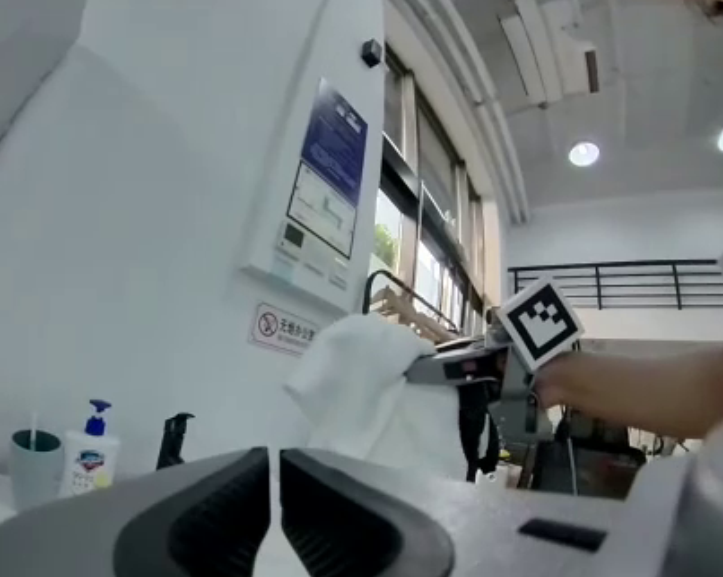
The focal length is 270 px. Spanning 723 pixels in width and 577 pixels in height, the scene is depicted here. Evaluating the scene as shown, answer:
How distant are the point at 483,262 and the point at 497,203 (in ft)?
4.35

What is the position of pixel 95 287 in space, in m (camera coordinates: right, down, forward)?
(-0.482, -0.016, 0.343)

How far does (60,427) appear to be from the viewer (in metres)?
0.24

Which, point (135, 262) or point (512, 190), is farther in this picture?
point (512, 190)

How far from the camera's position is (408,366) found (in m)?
0.30

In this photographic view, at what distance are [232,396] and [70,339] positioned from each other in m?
0.40

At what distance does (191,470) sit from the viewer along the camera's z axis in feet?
0.21

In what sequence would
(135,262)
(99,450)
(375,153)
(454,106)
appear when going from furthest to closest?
(454,106)
(375,153)
(135,262)
(99,450)

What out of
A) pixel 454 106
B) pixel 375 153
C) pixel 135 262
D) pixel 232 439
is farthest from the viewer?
pixel 454 106

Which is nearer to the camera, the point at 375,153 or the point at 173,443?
the point at 173,443

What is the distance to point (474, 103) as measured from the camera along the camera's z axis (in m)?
3.63

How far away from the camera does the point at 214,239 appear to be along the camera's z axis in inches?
22.69

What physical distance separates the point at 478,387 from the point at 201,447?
23.50 inches

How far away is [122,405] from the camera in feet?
1.18

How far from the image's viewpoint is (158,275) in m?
0.46

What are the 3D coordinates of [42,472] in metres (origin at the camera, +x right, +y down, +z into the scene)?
(-0.418, 0.255, 0.146)

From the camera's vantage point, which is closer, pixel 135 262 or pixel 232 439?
pixel 135 262

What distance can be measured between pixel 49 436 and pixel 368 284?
99.4cm

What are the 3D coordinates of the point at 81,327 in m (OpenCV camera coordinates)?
(-0.496, 0.059, 0.313)

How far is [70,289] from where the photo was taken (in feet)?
0.99

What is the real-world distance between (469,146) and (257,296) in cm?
456.1

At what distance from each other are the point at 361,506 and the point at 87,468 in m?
0.47

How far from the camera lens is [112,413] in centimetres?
33.7
